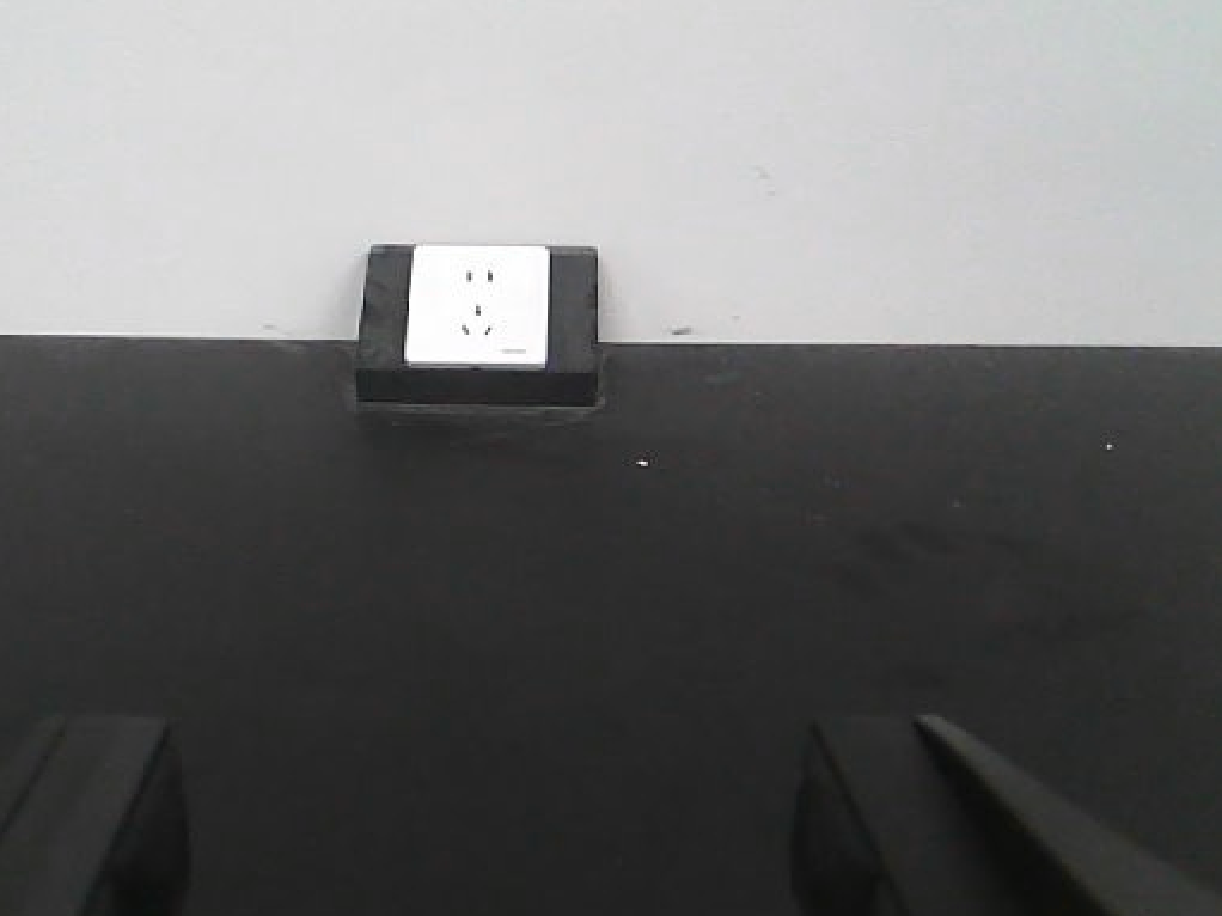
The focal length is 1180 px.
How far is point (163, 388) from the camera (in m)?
0.75
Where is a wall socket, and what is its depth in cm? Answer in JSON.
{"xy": [479, 300], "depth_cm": 72.6}
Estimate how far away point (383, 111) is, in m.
0.72
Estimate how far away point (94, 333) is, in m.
0.81
